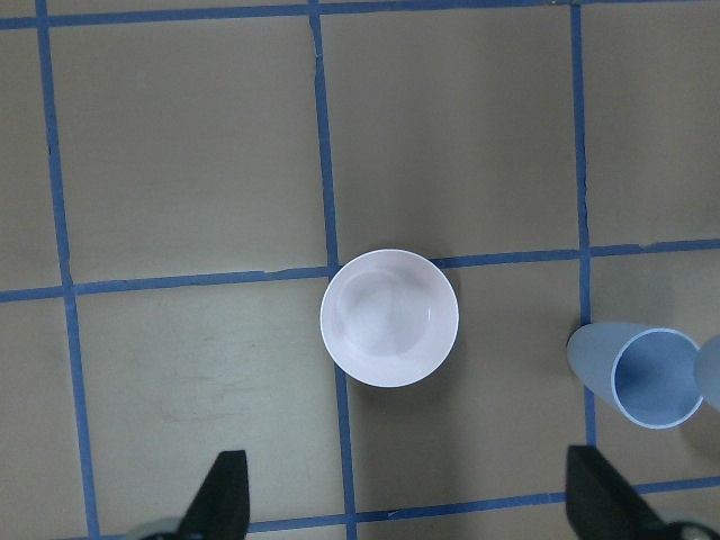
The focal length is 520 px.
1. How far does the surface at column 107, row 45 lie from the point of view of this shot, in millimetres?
Close to 474 millimetres.
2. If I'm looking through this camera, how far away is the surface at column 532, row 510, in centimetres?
Roughly 50.2 centimetres.
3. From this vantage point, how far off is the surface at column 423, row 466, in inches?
19.6 inches.
